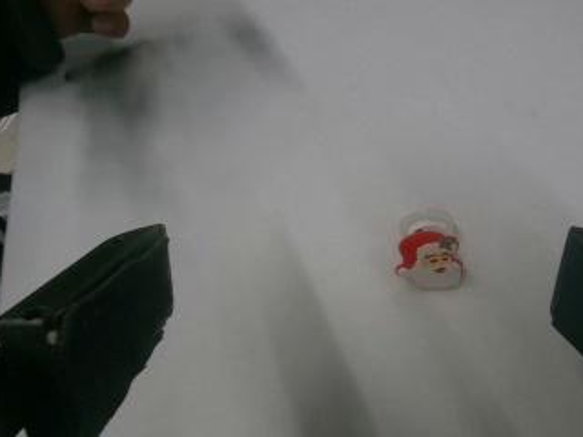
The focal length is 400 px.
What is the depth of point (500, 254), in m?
0.15
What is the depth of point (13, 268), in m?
0.19
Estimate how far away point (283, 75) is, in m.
0.23
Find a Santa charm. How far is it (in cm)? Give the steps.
Position in the image: (432, 264)
Endpoints: (399, 248), (458, 248)
Span in pixels = 458 - 399 = 59 px
True span: about 1.9 cm
Distance = focal length * true span / span in pixels = 400 * 1.9 / 59 = 12.9 cm
